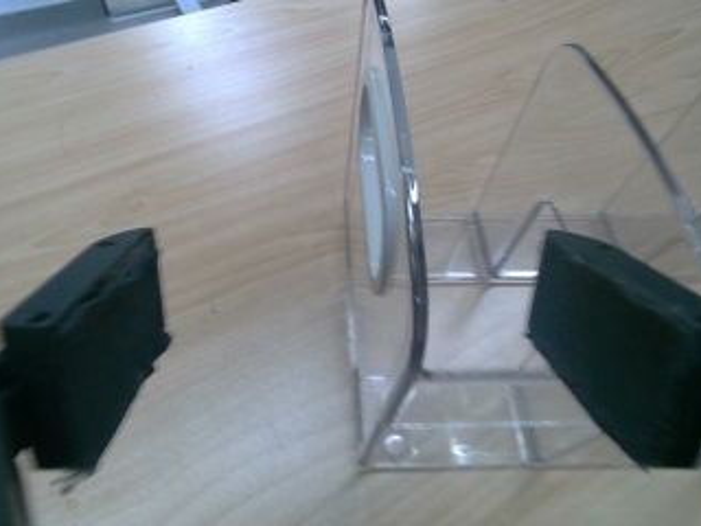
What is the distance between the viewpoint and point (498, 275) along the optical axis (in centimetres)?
27.4

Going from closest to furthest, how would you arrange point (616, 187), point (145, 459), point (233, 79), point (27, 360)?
1. point (27, 360)
2. point (145, 459)
3. point (616, 187)
4. point (233, 79)

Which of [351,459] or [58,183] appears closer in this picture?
[351,459]

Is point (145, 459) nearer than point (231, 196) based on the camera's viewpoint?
Yes

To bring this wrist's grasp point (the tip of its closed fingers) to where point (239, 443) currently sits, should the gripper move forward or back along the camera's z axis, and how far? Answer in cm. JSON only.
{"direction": "forward", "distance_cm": 10.0}

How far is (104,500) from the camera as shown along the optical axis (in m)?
0.194

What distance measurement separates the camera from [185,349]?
23.5 cm

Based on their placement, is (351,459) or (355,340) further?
(355,340)

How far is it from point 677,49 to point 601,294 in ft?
1.479

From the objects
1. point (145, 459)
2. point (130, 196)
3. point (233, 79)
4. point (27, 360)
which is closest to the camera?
point (27, 360)

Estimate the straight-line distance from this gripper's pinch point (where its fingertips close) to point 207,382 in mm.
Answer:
146

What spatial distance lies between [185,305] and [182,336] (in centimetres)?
1.8

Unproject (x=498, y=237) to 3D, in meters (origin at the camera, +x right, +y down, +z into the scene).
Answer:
(0.088, -0.015, 0.290)

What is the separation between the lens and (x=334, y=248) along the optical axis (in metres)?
0.277

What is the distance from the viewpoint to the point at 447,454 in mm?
217

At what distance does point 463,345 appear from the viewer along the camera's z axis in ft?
0.814

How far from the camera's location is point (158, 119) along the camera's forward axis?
1.081ft

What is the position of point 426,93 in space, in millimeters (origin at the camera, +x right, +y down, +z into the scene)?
(57, -129, 365)

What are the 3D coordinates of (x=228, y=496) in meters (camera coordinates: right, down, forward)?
(-0.052, 0.100, 0.199)

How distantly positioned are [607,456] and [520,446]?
1.54 inches

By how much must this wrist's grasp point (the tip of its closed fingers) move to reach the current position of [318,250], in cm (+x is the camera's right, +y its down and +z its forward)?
(-2.1, -0.9, 16.3)

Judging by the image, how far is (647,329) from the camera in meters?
0.074

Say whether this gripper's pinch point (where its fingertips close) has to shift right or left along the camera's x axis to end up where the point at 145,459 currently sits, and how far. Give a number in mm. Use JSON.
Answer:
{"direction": "left", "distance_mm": 93}

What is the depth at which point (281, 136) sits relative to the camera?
1.073 ft

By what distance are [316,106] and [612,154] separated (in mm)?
208

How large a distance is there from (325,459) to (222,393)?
5.7 cm

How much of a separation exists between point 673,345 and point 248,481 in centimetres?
18.1
